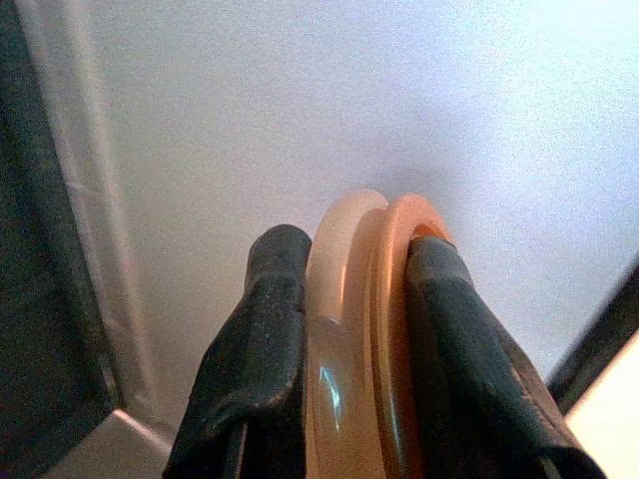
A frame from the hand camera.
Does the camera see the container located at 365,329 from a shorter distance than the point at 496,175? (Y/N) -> Y.
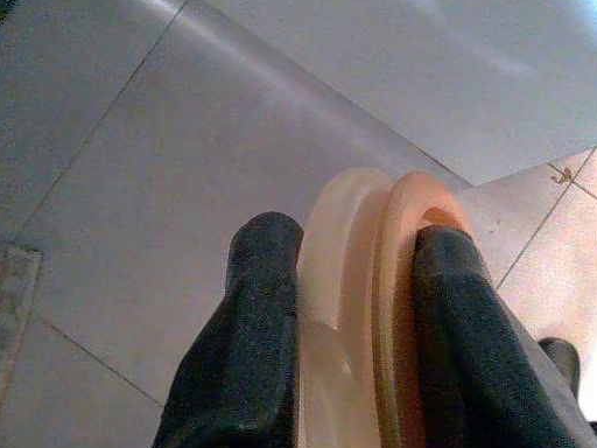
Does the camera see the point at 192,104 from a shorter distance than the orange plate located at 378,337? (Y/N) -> N.
